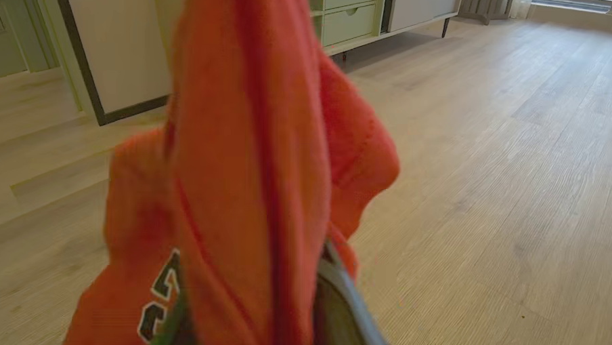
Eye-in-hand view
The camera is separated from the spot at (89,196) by 3ft.
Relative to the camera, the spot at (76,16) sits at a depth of 4ft.
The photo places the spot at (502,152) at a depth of 4ft.
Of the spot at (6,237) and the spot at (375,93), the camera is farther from the spot at (375,93).
